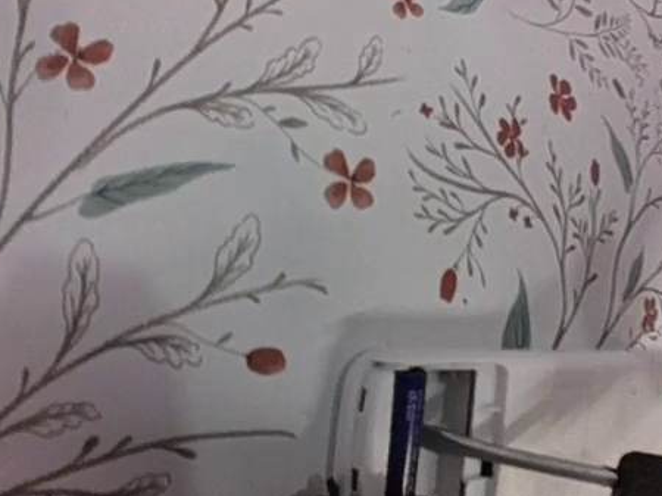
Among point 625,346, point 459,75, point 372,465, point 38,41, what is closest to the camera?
point 38,41

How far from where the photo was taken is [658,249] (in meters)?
0.181

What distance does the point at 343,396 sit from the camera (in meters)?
0.103

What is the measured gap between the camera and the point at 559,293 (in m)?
0.142

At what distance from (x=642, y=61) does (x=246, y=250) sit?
208 millimetres

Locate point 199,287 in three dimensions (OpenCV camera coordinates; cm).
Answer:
(-2.4, 0.7, 9.0)

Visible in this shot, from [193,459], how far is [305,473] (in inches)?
0.95

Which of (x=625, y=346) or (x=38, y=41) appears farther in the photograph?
(x=625, y=346)

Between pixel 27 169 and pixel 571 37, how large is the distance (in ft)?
0.580

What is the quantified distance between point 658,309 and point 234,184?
180 millimetres

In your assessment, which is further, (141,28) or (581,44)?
(581,44)

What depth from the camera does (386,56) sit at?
0.116 meters

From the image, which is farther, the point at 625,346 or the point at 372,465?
the point at 625,346

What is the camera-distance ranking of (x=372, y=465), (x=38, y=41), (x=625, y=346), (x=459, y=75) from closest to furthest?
(x=38, y=41) < (x=372, y=465) < (x=459, y=75) < (x=625, y=346)

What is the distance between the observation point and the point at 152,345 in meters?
0.085

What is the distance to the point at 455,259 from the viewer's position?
0.121m

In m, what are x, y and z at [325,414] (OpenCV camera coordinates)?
(-0.001, 0.034, 0.101)

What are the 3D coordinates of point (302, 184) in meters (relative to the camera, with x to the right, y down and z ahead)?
(-0.006, -0.013, 0.102)

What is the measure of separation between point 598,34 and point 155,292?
190 mm

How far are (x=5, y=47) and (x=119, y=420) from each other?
7.1 centimetres

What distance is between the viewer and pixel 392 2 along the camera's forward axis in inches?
4.67

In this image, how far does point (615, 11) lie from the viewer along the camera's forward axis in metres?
0.185

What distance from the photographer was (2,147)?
0.074 m
